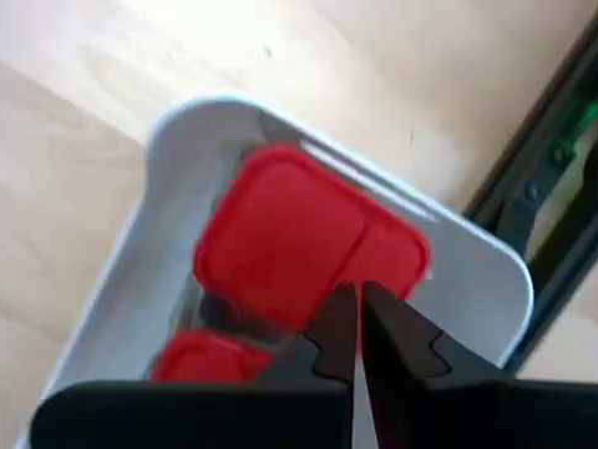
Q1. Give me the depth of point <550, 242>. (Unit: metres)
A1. Approximately 0.215 m

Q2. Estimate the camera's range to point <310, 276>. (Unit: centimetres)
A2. Approximately 12.0 cm

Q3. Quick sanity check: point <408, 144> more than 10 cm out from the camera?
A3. Yes

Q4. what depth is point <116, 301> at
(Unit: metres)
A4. Approximately 0.200 m

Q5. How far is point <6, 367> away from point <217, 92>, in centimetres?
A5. Approximately 16.9 cm

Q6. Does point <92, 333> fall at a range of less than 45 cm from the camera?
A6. Yes

